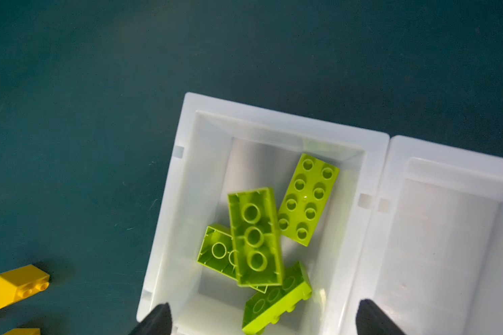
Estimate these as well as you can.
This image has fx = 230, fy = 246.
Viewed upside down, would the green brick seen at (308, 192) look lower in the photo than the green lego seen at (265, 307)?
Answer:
Yes.
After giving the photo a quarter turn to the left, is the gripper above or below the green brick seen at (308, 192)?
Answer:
Below.
